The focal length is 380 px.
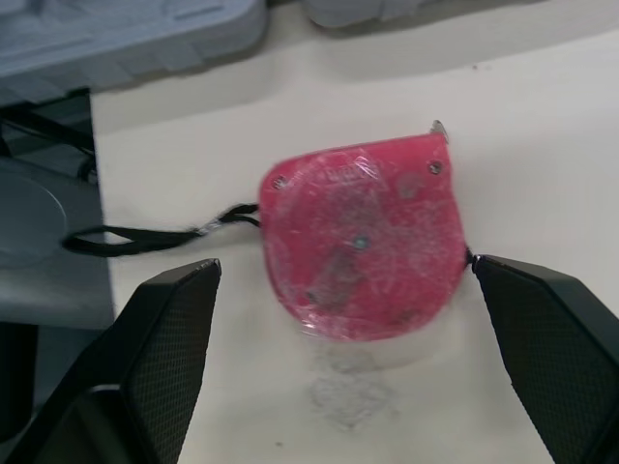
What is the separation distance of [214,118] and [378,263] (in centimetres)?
7.8

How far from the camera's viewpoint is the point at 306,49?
13.4 centimetres

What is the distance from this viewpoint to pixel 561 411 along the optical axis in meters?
0.07

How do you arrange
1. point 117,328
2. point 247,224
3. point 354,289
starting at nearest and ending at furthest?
point 117,328 < point 354,289 < point 247,224

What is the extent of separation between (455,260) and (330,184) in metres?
0.04

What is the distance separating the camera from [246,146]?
13.0 centimetres

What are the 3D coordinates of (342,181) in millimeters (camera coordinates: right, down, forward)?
(8, -15, 107)

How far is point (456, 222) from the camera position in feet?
0.34

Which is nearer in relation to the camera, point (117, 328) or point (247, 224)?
point (117, 328)

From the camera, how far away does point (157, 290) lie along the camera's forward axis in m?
0.07

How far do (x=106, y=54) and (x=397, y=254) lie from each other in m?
0.11

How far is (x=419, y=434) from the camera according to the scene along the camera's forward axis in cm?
11.1

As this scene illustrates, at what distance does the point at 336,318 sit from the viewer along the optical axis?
0.10 m

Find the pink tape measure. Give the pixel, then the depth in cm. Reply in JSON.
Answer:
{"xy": [363, 237], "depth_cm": 10.5}

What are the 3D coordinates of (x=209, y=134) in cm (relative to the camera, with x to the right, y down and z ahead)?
(-3.6, -3.5, 13.3)

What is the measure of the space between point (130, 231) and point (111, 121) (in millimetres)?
43

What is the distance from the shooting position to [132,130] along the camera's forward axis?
0.448 feet

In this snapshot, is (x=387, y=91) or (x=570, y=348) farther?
(x=387, y=91)
